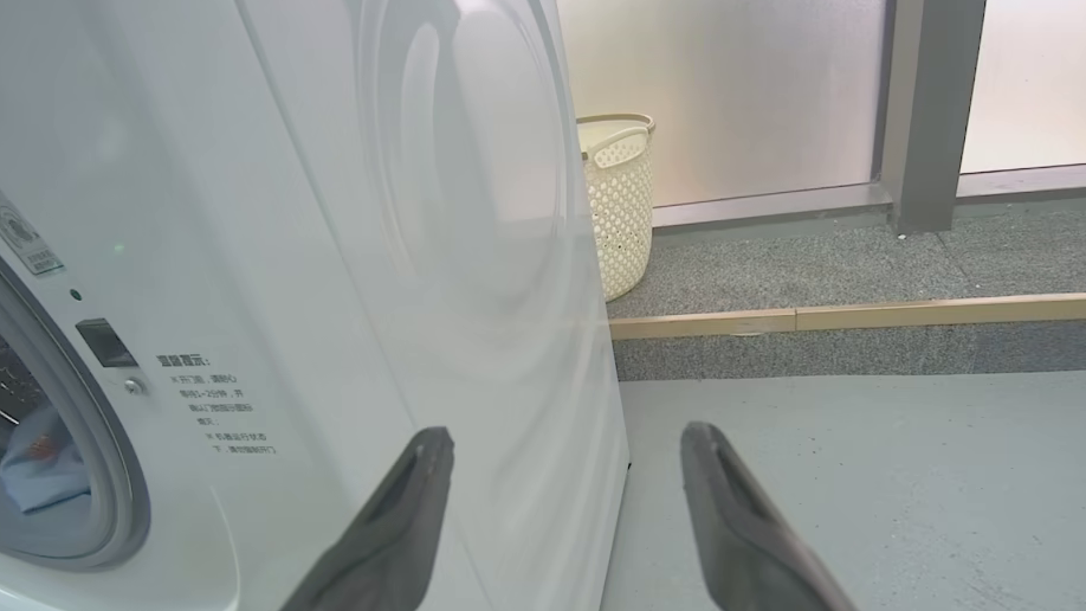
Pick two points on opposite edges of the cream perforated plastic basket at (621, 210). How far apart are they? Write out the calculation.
Physical span ~ 25.6 cm
Edge pixels: (615, 114), (627, 290)
Span in the image = sqrt((627 - 615)**2 + (290 - 114)**2) = 176 px
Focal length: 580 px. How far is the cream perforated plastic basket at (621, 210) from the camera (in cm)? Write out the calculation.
Distance from the camera = focal length * physical span / span in the image = 580 * 25.6 / 176 = 84.4 cm
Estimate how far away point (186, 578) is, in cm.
33.6
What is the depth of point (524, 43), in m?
0.402
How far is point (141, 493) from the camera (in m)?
0.298
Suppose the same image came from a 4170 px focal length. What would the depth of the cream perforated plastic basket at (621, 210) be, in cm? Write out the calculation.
Distance from the camera = focal length * physical span / span in the image = 4170 * 25.6 / 176 = 606.5 cm
